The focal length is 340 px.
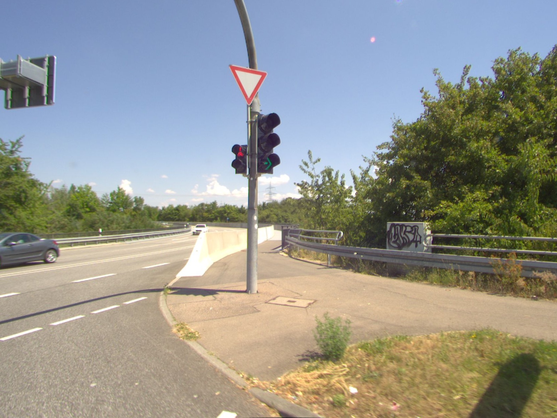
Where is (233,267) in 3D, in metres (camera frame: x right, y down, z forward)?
(-1.42, 1.81, 10.94)

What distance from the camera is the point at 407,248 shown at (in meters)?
8.71

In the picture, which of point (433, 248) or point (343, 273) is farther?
point (343, 273)

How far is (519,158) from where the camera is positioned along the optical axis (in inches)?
318

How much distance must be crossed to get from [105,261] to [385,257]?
1187cm

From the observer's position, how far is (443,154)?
32.0 feet

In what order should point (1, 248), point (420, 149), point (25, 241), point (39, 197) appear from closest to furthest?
1. point (420, 149)
2. point (1, 248)
3. point (25, 241)
4. point (39, 197)

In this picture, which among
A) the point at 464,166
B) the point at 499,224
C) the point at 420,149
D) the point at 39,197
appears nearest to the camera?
the point at 499,224

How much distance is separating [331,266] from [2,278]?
9.73m

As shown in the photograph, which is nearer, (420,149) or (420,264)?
(420,264)

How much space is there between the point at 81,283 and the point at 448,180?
33.1ft

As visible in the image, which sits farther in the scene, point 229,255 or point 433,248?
point 229,255

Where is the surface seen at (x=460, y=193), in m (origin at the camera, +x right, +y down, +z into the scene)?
(4.84, -0.39, 8.99)

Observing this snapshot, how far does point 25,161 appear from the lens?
27.3 meters

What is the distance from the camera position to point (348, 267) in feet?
34.0

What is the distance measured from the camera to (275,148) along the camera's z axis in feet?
22.5

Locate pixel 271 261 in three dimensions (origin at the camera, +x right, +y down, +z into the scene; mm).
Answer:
(-263, 1858, 12478)

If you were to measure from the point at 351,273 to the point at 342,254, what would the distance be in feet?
4.48

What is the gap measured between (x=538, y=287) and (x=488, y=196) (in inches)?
107

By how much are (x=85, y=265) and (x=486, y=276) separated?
13.3 metres

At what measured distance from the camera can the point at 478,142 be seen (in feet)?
31.0

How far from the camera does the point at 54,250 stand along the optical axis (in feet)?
51.0

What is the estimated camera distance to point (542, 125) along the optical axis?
8859mm
